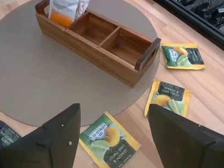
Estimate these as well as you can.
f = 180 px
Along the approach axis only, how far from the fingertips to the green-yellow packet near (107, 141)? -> around 12 cm
